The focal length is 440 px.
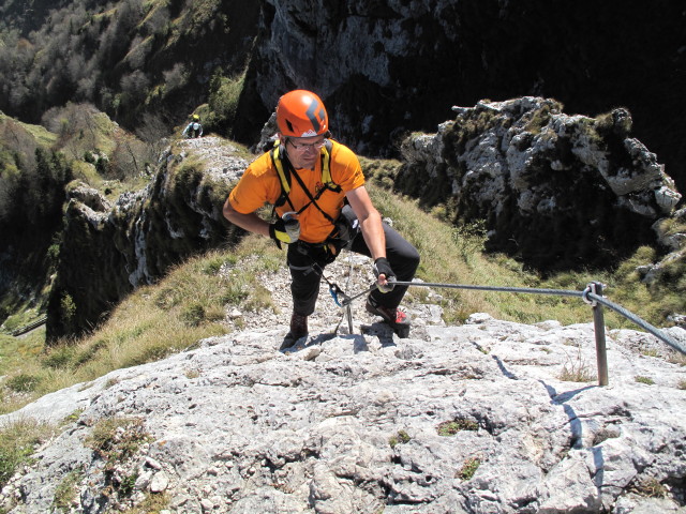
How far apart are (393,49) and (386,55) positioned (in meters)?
0.98

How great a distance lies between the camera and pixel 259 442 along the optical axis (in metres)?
3.84

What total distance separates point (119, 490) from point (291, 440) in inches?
56.2

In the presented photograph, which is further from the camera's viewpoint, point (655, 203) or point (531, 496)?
point (655, 203)

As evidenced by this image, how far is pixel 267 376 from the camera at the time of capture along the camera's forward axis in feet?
16.3

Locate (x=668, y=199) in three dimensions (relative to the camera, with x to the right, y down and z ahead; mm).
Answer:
(9772, -1723, 13086)

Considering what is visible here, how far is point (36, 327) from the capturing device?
2124 inches

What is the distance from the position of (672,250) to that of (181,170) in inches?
726

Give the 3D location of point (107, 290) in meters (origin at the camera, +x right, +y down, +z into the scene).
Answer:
(-16.11, 2.31, 29.83)

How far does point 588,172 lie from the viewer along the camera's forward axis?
1470cm

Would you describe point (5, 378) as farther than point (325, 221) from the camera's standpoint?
Yes

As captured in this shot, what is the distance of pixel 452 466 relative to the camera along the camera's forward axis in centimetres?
315

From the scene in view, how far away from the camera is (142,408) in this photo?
15.0 feet

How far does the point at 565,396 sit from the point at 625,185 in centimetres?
1299

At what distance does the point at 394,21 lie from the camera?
37.8m

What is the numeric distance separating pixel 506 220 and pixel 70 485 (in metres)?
15.8

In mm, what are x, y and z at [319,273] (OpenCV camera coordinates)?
(-314, 227, 5941)

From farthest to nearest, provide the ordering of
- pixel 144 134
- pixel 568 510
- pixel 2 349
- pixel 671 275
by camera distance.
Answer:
pixel 144 134
pixel 2 349
pixel 671 275
pixel 568 510

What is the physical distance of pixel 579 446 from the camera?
3.00m

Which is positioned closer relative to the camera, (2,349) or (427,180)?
(427,180)

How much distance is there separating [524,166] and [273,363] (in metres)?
14.0

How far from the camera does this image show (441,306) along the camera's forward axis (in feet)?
28.9

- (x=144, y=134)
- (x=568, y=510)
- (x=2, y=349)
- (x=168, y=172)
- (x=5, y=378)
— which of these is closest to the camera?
(x=568, y=510)
